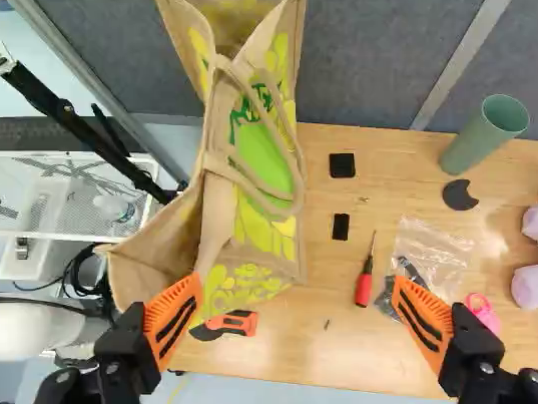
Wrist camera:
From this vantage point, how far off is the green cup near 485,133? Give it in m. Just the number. 0.441
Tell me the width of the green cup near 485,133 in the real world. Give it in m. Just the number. 0.076
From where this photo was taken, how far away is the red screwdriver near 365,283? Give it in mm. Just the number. 479
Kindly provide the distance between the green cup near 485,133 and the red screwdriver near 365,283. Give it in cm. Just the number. 35.9
